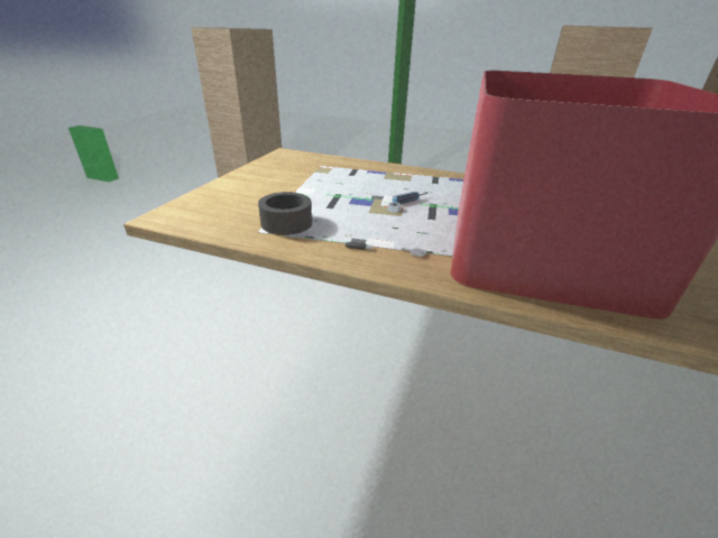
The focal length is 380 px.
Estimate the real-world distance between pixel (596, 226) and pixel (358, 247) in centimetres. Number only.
36.9
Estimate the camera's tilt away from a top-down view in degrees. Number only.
57
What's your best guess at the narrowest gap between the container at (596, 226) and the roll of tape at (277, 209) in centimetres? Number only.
28.4
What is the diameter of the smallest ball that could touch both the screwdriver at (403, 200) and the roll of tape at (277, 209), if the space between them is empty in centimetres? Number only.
19.8
